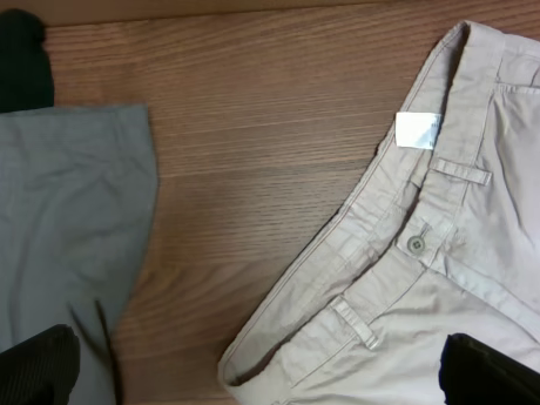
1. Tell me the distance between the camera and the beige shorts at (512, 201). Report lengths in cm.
34.3cm
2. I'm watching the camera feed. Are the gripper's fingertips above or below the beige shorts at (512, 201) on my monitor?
below
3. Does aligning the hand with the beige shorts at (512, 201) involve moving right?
yes
